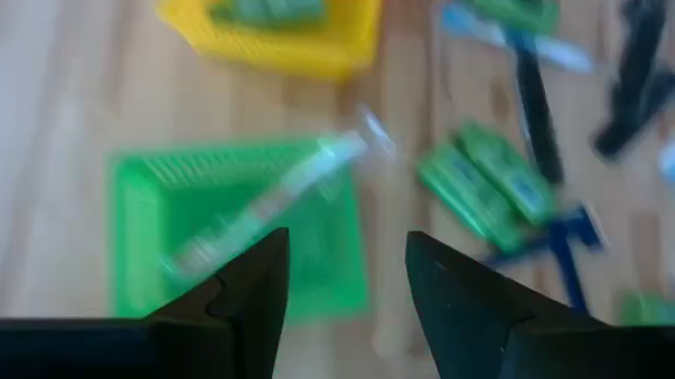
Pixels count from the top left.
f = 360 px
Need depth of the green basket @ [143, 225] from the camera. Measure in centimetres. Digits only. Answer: 23
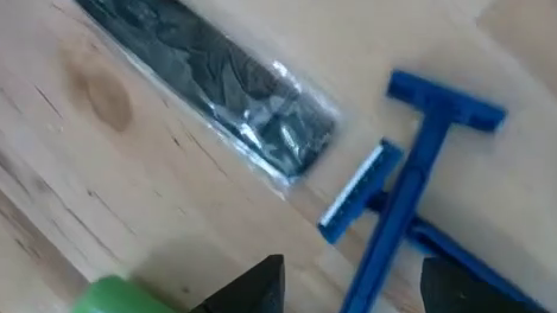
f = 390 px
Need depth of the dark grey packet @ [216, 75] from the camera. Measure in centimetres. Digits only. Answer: 14
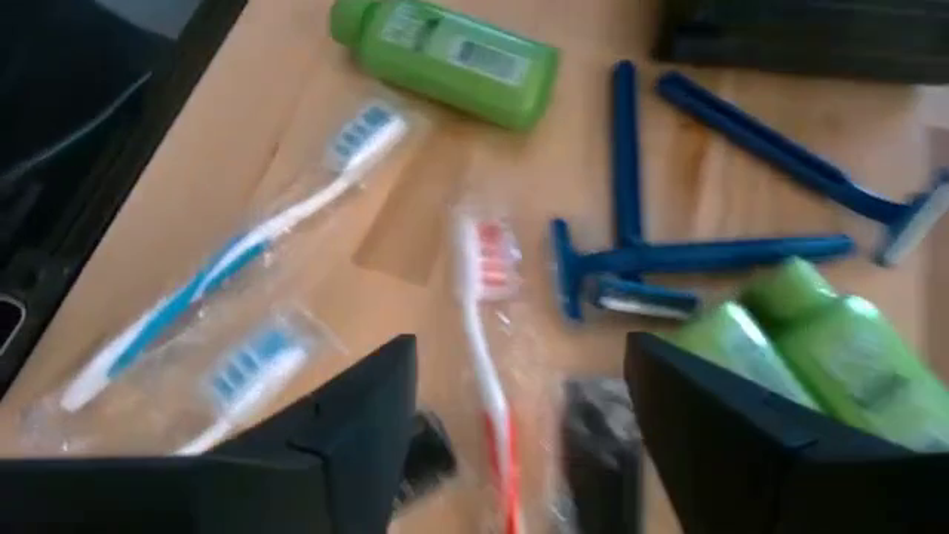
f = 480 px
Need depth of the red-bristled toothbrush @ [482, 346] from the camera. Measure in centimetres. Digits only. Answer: 17
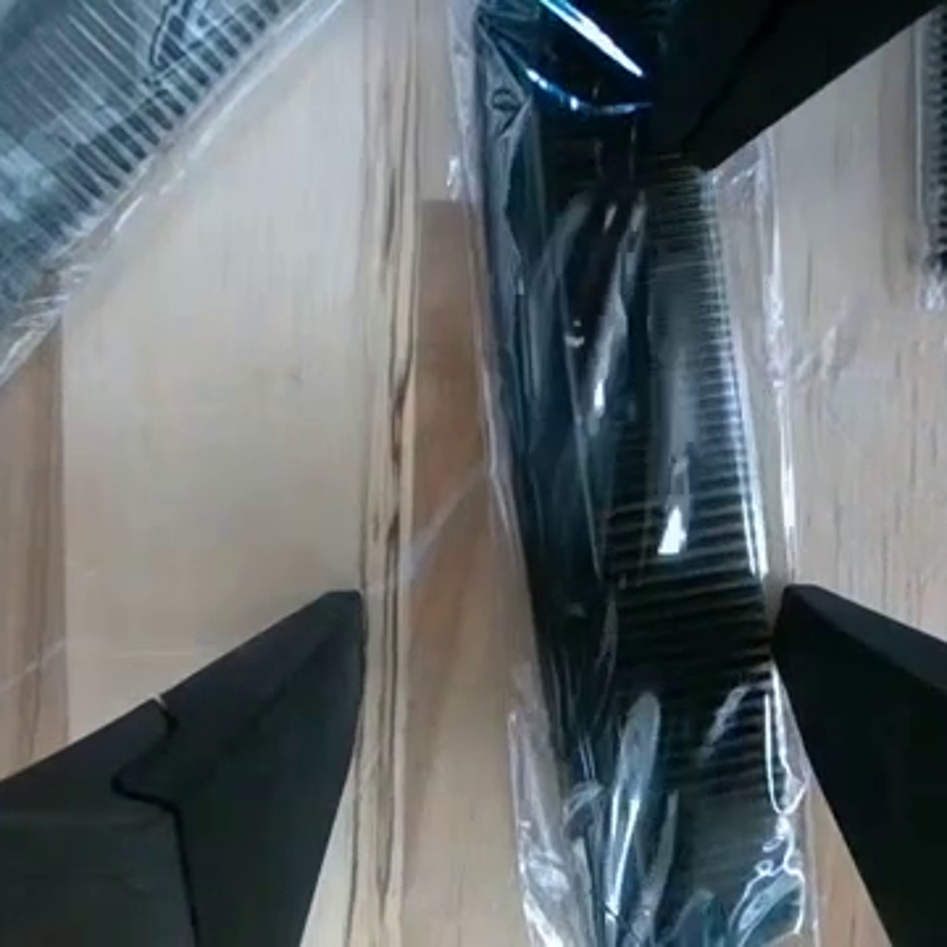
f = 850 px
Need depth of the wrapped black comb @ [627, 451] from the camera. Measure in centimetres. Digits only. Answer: 11
